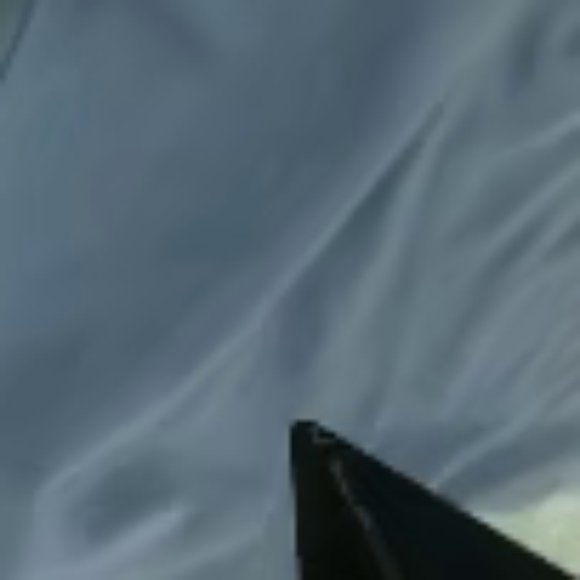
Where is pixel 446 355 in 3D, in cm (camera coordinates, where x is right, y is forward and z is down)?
(4.7, 42.7, 2.0)

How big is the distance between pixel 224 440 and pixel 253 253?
6.4 centimetres

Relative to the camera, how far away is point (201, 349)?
341mm

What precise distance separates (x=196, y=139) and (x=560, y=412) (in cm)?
25.2

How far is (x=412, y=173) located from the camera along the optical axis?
1.177 feet

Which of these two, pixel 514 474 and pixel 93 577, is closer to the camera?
pixel 93 577

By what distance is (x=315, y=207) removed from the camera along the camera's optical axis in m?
0.34

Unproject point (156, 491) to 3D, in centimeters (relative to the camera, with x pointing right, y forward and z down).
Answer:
(-3.6, 36.5, 5.4)

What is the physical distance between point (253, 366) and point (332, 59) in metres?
0.09

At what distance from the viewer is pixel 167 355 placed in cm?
33.3

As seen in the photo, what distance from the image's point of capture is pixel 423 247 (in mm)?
382

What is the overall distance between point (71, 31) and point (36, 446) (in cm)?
10.8

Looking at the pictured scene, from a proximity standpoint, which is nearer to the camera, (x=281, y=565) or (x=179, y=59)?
(x=179, y=59)

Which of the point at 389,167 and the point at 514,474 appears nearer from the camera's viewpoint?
the point at 389,167

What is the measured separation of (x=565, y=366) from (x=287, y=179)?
194 millimetres

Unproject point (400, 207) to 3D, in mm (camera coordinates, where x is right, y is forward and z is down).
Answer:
(29, 364, -22)

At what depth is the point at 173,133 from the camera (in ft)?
0.95

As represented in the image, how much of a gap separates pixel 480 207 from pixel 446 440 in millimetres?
101

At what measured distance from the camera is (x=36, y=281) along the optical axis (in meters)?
0.29

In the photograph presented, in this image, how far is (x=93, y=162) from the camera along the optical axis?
0.28 m

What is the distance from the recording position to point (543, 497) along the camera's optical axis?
545 mm
